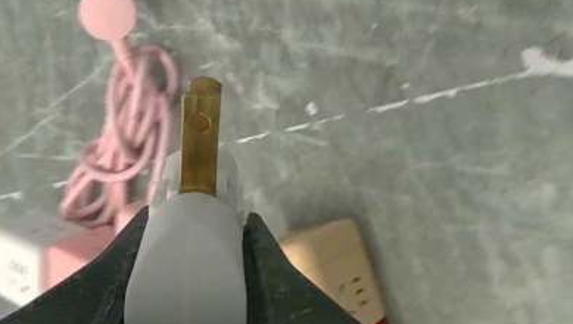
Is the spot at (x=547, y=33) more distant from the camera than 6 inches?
Yes
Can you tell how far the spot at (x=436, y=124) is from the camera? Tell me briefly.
Roughly 12.9 inches from the viewpoint.
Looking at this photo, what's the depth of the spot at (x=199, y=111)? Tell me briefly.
Somewhere near 4.7 inches.
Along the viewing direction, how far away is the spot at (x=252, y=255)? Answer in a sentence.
That's 4.4 inches.
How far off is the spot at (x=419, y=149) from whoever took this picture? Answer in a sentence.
I'd estimate 13.2 inches.
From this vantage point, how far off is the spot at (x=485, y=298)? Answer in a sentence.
It's about 12.7 inches away.
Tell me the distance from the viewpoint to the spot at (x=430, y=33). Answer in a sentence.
I'd estimate 12.7 inches.
